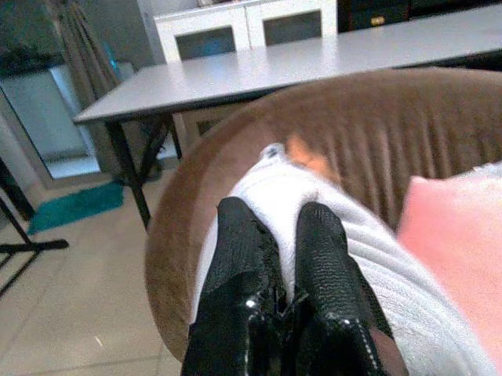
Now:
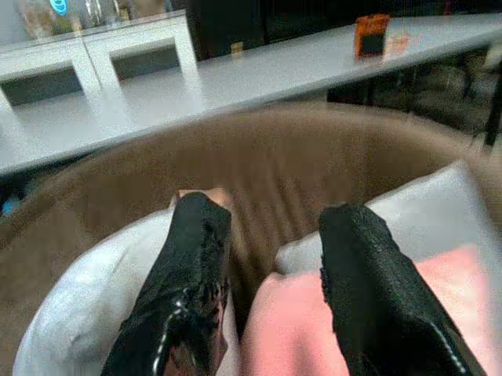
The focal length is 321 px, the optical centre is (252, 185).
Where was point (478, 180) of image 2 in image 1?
out of view
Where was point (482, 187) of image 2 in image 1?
out of view
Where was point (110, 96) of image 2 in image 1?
[261, 56]
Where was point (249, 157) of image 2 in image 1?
[408, 106]
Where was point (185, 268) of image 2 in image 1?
on the gripper
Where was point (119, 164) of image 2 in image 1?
[300, 98]
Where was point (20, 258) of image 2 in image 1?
[236, 150]
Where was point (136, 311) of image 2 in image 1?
on the gripper
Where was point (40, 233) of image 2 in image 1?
[247, 136]
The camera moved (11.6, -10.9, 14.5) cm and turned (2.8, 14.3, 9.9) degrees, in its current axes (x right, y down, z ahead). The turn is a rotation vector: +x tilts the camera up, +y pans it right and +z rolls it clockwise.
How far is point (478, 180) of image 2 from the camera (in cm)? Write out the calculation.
Same point in image 1: out of view, so can't triangulate
Estimated depth ≈ 40.8 cm
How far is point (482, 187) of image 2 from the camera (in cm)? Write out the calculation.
Same point in image 1: out of view, so can't triangulate
Estimated depth ≈ 40.2 cm
